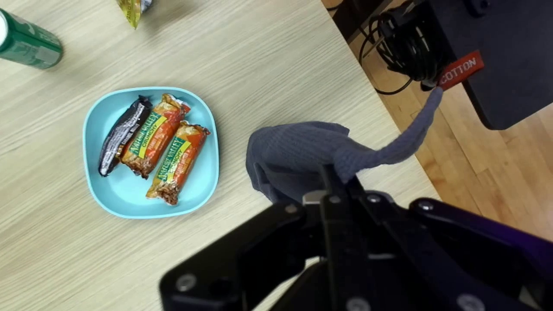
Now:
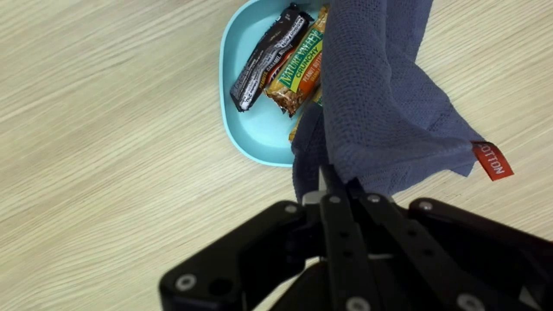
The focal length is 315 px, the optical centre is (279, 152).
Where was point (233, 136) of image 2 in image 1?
[98, 198]
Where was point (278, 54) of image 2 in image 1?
[130, 131]
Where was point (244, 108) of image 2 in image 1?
[103, 173]
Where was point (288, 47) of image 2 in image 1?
[136, 126]
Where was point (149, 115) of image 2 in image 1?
[37, 186]
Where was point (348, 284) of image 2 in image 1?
on the gripper
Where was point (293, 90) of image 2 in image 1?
[141, 157]
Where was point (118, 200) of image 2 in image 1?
[11, 260]
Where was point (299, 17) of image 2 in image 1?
[140, 104]
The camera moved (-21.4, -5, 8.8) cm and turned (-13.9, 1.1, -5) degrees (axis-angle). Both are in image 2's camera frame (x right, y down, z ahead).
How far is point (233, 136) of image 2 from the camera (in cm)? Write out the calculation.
In image 1: (98, 198)
Lens distortion: small
Without the rotation = (98, 198) rotated by (13.9, -1.1, 5) degrees = (90, 105)
Disparity in x = 90 - 233 = -143 px
Pixels from centre = 90 - 279 = -189 px
Depth = (focal length · move right - pixels from centre · move ahead) / disparity = (315 · (-21.4) - (-189) · 8.8) / (-143) = (-6741 - (-1663.2)) / (-143) = -5077.8 / (-143) = 35.5 cm
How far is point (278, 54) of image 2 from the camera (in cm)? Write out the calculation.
In image 1: (130, 131)
Lens distortion: small
Without the rotation = (130, 131) rotated by (13.9, -1.1, 5) degrees = (120, 36)
Disparity in x = 120 - 278 = -158 px
Pixels from centre = 120 - 279 = -159 px
Depth = (focal length · move right - pixels from centre · move ahead) / disparity = (315 · (-21.4) - (-159) · 8.8) / (-158) = (-6741 - (-1399.2)) / (-158) = -5341.8 / (-158) = 33.8 cm
